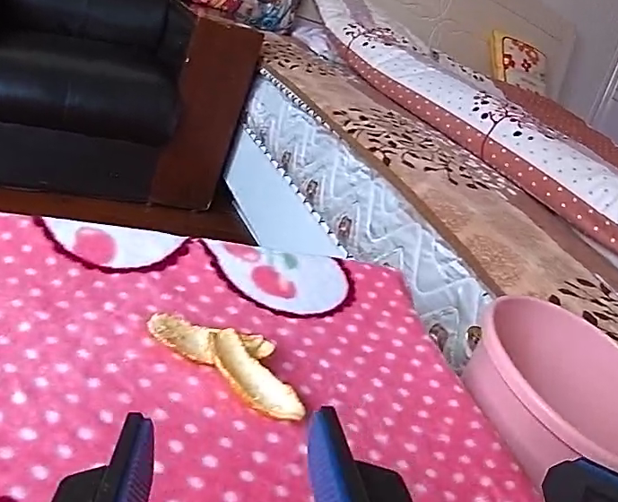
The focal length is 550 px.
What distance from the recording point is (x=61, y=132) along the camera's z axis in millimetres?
1240

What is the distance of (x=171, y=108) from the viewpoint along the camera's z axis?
133.4cm

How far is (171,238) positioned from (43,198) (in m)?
1.094

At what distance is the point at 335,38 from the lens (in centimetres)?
154.5

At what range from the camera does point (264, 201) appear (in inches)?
52.00

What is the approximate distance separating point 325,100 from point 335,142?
12.1 centimetres

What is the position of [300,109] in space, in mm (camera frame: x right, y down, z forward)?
(-15, -319, 1225)

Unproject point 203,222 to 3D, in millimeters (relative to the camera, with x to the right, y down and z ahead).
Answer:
(-289, -79, 1497)

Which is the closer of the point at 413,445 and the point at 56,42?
the point at 413,445

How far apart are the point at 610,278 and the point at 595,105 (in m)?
2.603

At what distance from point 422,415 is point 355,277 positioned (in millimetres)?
141

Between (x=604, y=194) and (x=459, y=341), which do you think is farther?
(x=604, y=194)

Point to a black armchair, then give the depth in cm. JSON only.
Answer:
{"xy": [76, 53], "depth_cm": 128.7}

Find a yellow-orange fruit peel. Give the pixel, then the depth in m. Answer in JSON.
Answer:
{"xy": [229, 362], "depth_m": 0.305}

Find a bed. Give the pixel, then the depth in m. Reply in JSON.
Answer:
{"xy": [543, 160], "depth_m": 0.926}

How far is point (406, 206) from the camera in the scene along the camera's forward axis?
34.27 inches

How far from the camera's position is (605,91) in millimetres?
2834

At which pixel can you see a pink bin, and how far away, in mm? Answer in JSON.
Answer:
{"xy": [578, 402], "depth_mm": 519}

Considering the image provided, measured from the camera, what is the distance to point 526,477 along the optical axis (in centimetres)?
31.4

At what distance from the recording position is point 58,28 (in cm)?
145.4

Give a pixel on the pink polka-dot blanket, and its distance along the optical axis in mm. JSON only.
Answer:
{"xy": [13, 376], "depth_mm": 244}
